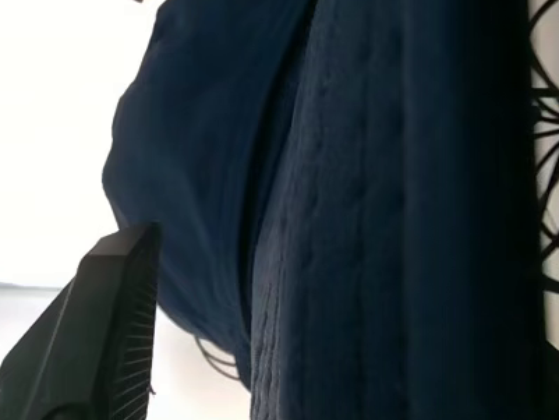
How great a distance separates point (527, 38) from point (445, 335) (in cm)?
3.2

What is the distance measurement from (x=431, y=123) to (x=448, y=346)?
0.023m

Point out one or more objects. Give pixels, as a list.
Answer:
- brim (393, 278)

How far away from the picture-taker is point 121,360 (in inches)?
2.70

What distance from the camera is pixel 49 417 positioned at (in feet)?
0.190

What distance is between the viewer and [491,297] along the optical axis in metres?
0.056

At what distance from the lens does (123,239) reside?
0.286 ft

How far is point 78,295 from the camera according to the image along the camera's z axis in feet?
0.235

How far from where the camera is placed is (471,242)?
57 millimetres

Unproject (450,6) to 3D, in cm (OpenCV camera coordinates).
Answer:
(1.8, -2.1, 5.9)

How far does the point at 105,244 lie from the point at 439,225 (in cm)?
5.1

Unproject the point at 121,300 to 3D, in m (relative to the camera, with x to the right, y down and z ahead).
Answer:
(-0.021, 0.012, 0.071)

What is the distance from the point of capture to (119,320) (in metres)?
0.069

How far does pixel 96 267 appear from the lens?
0.076 meters
